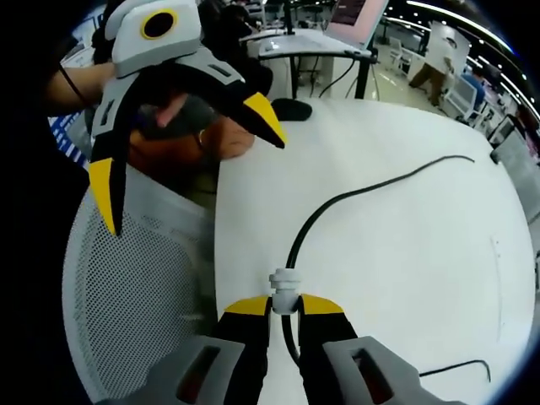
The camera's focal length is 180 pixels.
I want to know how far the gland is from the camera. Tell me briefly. Approximately 0.110 m.
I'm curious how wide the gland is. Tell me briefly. Around 0.017 m across.
